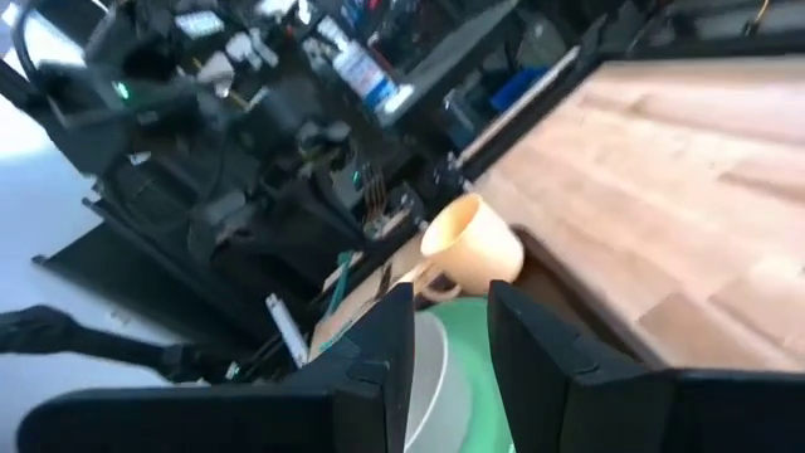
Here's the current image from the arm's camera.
Ignoring left-right and up-down, how far ahead of the fingers along the tool axis is the white bowl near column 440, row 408?
(a) 2.6 in (b) 5.4 in
b

Forward distance along the gripper's axis, fingertips to the cup near column 471, row 247?
(a) 11.2 in (b) 49.4 in (c) 5.3 in (d) 23.5 in
a

Where does the cup near column 471, row 247 sit laterally compared with the fingertips?
(a) 2.0 in to the right (b) 2.0 in to the left
a

Which way, up or down in its own camera frame, should the end effector shift to point directly at the white bowl?
(a) down (b) up
a

